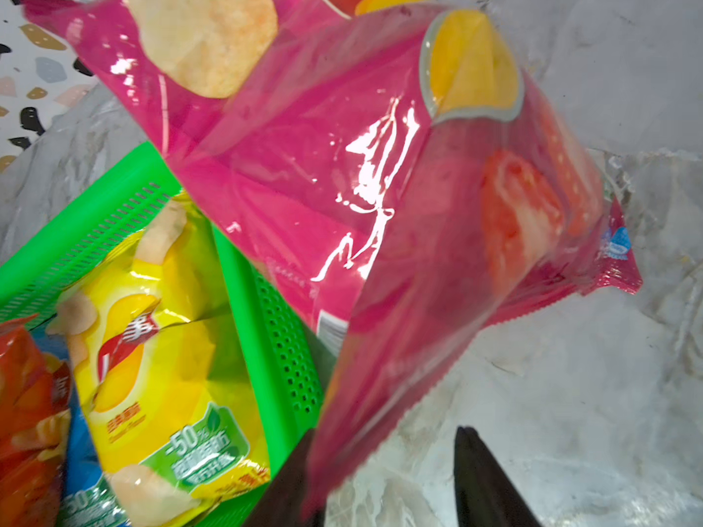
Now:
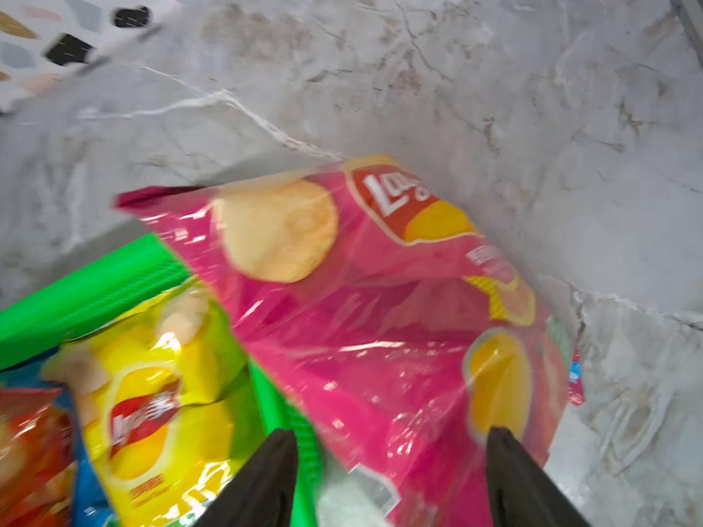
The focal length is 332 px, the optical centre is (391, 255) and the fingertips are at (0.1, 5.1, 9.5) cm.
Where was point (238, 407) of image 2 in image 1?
[221, 330]
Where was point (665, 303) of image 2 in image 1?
out of view
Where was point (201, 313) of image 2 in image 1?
[178, 226]
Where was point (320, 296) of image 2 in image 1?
[255, 98]
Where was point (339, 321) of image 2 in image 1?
[278, 114]
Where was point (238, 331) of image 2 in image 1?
[172, 157]
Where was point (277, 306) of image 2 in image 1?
[208, 120]
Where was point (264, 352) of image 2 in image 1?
[199, 175]
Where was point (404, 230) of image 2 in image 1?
[351, 9]
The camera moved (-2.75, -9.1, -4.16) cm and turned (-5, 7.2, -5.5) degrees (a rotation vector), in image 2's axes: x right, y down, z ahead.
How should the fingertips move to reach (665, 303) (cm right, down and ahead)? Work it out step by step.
Same point in image 1: out of view, so can't triangulate
Depth by eye ≈ 24.7 cm
Right of the camera ≈ 20.4 cm
Down from the camera ≈ 3.3 cm
From the fingertips = (right, down, depth) - fingertips = (20.4, 3.3, 24.7) - (0.1, 5.1, 9.5) = (20.3, -1.8, 15.2) cm
Would the fingertips close on that exact spot? no
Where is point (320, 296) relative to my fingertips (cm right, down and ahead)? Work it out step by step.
Same point in image 1: (255, 98)
Lens distortion: small
Without the rotation = (255, 98) rotated by (5, -7.2, 5.5) degrees = (214, 33)
Parallax in y = 33 - 296 = -263 px
Pixels from centre = 33 - 255 = -222 px
Depth = (focal length * move down - pixels from centre * move ahead) / parallax = (332 * (-9.1) - (-222) * (-4.16)) / (-263) = (-3021.2 - 923.52) / (-263) = -3944.72 / (-263) = 15.0 cm
Right of the camera ≈ -3.2 cm
Down from the camera ≈ 1.7 cm
From the fingertips = (right, down, depth) - fingertips = (-3.2, 1.7, 15.0) - (0.1, 5.1, 9.5) = (-3.3, -3.4, 5.5) cm
Would the fingertips close on that exact spot? no
